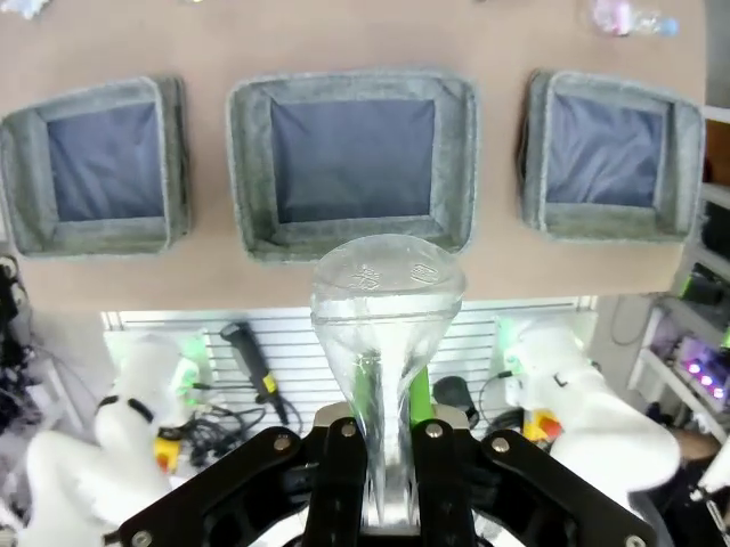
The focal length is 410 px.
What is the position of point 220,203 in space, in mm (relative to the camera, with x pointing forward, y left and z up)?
(533, 203, 103)

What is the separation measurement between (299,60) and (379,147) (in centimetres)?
15.2

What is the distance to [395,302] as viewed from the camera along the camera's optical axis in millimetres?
124

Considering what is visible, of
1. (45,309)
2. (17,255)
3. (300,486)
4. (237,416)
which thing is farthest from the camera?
(237,416)

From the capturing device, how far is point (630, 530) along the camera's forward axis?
0.219ft

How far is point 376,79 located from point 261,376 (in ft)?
1.92

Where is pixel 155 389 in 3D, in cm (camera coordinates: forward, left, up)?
(66.8, 39.0, -20.0)

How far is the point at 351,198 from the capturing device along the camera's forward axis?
539mm

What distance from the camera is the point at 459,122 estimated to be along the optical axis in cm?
47.9

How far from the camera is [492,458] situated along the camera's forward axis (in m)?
0.10

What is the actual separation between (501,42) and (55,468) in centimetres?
85.9

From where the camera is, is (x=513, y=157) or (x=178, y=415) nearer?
(x=513, y=157)

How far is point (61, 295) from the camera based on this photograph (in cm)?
57.0

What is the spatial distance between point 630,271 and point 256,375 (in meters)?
0.72

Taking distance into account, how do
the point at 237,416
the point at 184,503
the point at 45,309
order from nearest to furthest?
the point at 184,503 → the point at 45,309 → the point at 237,416

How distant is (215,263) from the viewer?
0.57 m

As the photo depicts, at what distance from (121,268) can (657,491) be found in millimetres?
2683

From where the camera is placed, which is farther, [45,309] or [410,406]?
[45,309]

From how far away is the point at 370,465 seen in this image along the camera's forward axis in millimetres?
101

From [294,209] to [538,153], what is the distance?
0.32 meters

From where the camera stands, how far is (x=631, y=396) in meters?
1.93

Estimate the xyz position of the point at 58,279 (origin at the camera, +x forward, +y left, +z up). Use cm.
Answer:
(55.9, 52.3, 0.0)

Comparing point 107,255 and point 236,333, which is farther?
point 236,333
